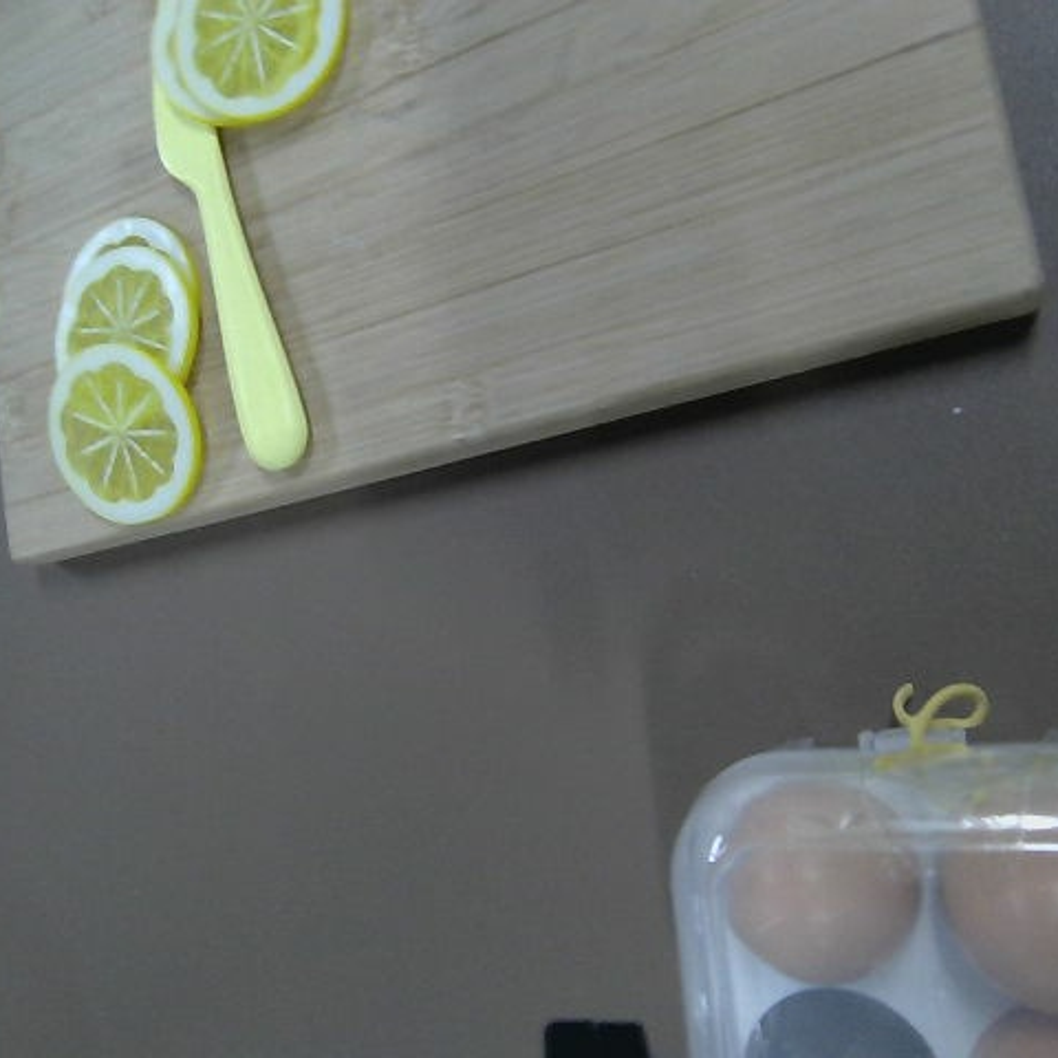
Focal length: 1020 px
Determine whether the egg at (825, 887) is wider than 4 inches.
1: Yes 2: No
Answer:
2
